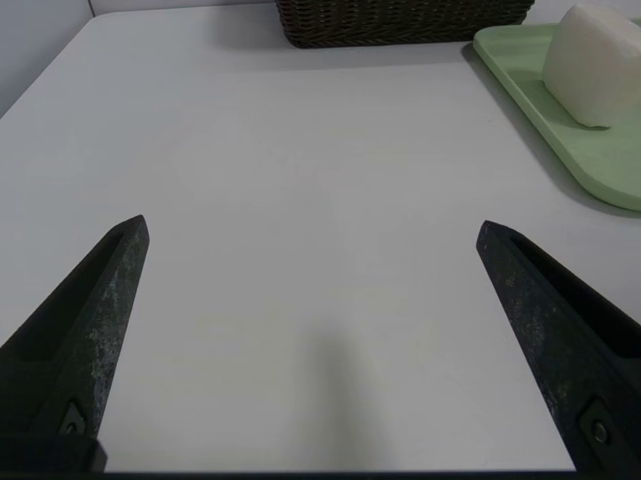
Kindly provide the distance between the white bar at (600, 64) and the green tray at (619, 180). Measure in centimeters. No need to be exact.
8 centimeters
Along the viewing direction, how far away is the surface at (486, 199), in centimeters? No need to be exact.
27 centimeters
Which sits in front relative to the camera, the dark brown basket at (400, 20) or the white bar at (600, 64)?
the white bar
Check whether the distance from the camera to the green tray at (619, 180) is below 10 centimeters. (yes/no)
no
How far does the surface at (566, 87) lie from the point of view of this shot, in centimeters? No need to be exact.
34 centimeters
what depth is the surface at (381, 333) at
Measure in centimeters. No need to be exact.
20 centimeters
